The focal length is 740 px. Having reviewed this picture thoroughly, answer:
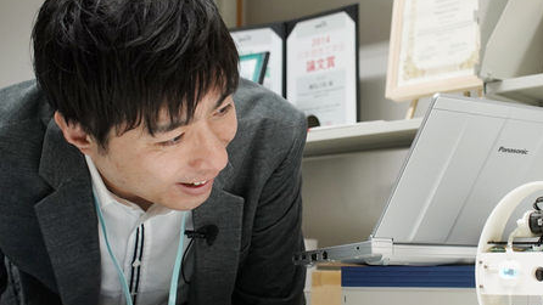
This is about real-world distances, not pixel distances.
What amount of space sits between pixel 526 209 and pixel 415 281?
252mm

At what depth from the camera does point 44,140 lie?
3.74 feet

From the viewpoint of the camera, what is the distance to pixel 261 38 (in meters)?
2.04

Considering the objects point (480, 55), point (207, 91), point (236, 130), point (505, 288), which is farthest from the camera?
point (480, 55)

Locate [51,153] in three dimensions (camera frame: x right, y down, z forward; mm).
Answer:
(-325, 2, 1129)

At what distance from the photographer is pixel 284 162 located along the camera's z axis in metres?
1.20

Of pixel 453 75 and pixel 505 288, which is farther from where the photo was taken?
pixel 453 75

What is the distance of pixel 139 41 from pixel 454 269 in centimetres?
50

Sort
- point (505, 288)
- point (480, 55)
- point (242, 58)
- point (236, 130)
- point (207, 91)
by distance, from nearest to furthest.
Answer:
1. point (505, 288)
2. point (207, 91)
3. point (236, 130)
4. point (480, 55)
5. point (242, 58)

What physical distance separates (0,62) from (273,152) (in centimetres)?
205

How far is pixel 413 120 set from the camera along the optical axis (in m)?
1.54

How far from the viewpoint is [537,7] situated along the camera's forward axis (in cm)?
148

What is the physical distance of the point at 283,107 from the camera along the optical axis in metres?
1.23

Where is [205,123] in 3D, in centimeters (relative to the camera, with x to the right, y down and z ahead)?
(-8, -4, 93)

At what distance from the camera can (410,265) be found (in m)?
1.02

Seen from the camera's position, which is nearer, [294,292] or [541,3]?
[294,292]

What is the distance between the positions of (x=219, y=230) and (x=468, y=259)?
37cm

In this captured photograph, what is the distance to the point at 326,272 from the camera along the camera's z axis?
1387mm

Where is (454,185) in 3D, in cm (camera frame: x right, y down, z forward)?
(25, 5, 100)

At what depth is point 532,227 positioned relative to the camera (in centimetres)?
76

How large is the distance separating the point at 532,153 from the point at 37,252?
79 cm

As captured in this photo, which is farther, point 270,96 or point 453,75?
point 453,75

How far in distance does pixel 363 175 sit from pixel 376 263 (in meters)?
1.00
